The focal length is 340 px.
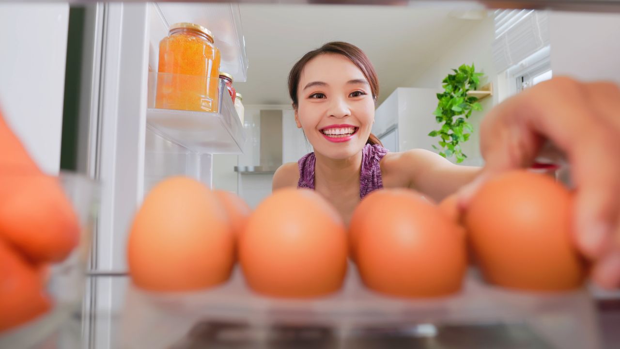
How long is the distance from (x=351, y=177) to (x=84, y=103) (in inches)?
41.2

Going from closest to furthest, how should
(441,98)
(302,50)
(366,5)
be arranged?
(366,5) < (441,98) < (302,50)

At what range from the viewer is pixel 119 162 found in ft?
1.73

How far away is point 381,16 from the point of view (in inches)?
109

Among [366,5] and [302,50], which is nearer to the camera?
[366,5]

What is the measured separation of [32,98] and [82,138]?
0.43ft

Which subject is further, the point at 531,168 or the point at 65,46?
the point at 65,46

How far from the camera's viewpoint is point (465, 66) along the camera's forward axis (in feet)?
8.42

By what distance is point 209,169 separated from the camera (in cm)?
165

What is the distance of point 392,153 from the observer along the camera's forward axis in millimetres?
1515

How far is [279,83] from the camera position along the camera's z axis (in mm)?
4293

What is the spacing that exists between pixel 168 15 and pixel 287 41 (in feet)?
8.18

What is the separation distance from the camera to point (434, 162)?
3.66 ft

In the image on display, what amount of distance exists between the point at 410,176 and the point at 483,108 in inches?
80.0

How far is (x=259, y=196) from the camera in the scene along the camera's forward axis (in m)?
4.92

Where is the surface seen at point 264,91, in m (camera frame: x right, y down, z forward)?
(-0.62, -1.14, 4.60)

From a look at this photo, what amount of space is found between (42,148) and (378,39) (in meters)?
3.25

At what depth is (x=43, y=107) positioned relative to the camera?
0.39 metres

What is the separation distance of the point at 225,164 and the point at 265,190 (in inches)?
29.3

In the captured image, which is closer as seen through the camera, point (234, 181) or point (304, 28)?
point (304, 28)

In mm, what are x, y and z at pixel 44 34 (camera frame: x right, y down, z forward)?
(-313, -165, 397)

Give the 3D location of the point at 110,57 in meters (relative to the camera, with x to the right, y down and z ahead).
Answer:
(-0.33, -0.19, 0.55)

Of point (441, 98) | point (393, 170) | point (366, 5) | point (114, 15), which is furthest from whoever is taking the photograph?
point (441, 98)
